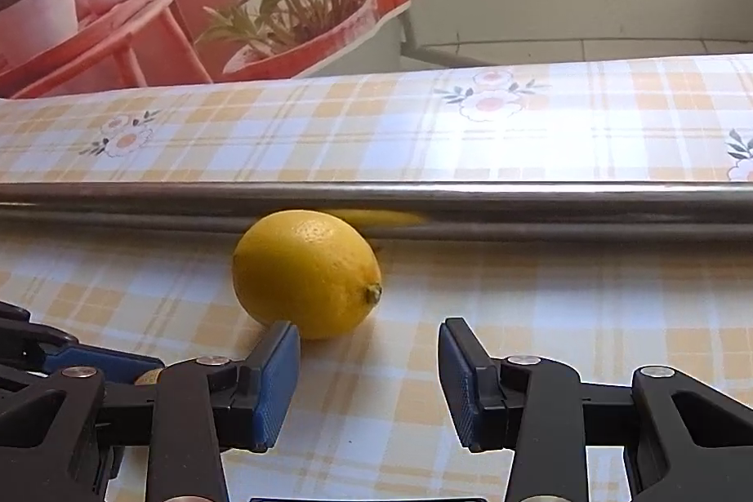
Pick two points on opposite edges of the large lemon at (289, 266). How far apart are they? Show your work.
Real size ≈ 6.3 cm
Endpoints: (235, 248), (379, 297)
Size in pixels = √((379 − 235)² + (297 − 248)²) = 152 px
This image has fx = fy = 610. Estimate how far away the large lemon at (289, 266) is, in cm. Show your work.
Depth = focal length × real size / size in pixels = 610 × 6.3 / 152 = 25.3 cm
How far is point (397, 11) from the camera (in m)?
1.221
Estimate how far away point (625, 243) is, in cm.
26.0
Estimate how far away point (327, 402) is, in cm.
23.6
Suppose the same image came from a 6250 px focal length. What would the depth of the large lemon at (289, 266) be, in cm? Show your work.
Depth = focal length × real size / size in pixels = 6250 × 6.3 / 152 = 259.0 cm
